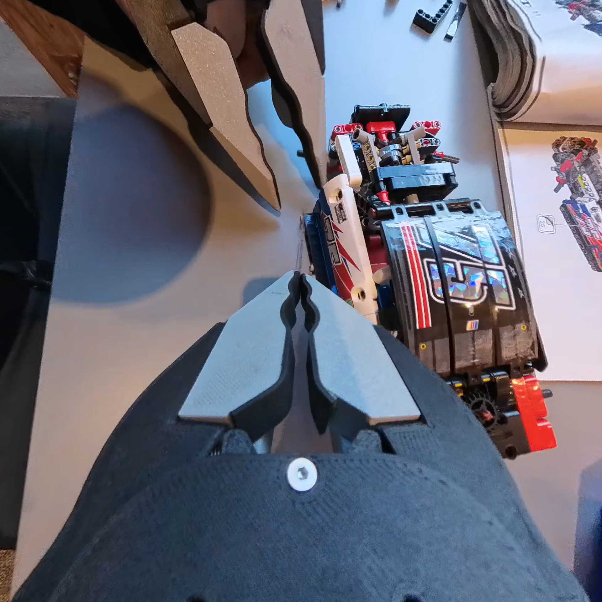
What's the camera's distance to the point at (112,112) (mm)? approx. 206 mm
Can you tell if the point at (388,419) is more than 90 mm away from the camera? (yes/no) no
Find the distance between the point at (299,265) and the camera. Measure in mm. approx. 195 mm
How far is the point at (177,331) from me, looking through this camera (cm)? approx. 17.8 cm
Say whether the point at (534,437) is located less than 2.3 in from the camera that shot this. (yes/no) no
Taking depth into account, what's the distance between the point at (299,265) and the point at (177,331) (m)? approx. 0.101 m
